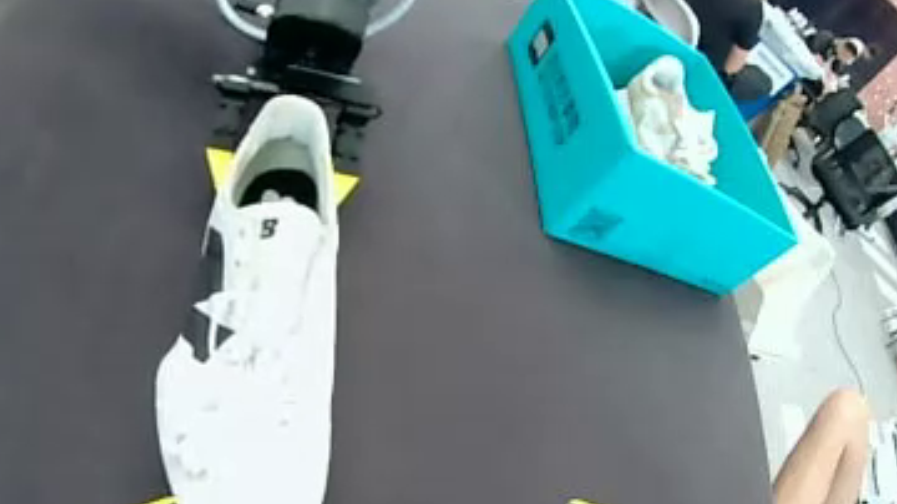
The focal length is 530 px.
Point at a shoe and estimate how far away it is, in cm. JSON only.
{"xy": [247, 373], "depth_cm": 27.8}
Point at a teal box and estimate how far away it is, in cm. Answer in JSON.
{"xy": [619, 203], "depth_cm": 44.9}
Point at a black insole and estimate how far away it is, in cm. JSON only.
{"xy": [292, 185], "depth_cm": 37.0}
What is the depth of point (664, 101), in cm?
55.8
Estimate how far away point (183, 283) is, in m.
0.364
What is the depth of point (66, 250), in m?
0.343
